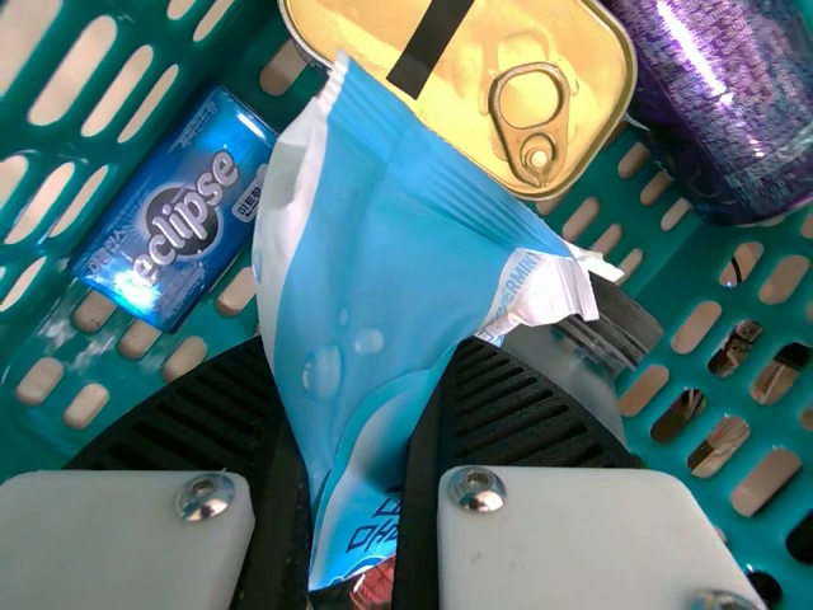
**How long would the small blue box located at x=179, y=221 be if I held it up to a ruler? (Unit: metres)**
around 0.075 m

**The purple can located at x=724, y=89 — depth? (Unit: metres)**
around 0.152 m

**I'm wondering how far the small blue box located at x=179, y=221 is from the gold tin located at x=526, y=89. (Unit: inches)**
around 4.5 in

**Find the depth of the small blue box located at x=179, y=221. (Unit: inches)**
around 6.1 in

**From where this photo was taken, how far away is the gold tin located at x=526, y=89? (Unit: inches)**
around 5.6 in

